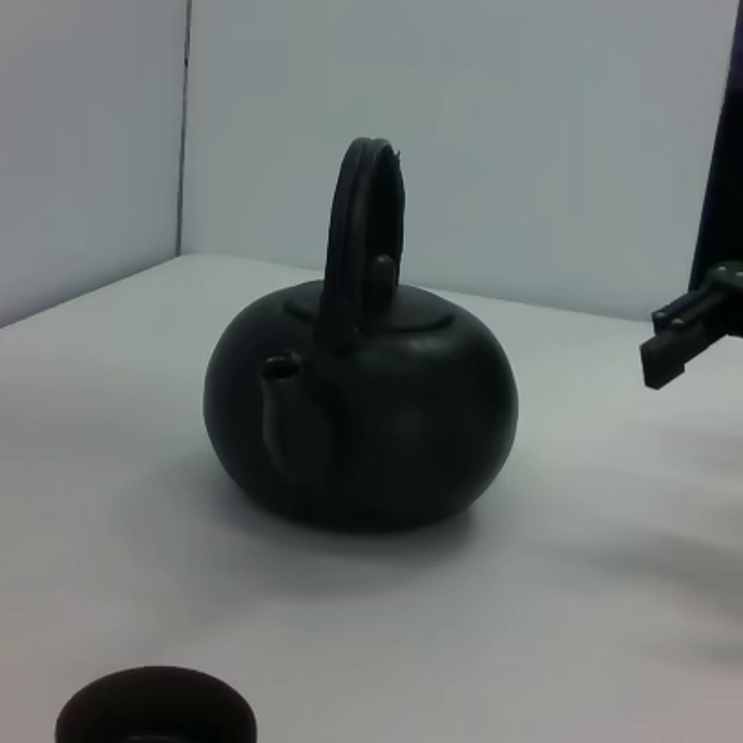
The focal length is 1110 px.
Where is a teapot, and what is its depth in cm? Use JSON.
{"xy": [364, 404], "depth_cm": 42.2}
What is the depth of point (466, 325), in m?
0.458
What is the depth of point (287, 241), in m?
0.914
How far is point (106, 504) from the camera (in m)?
0.476
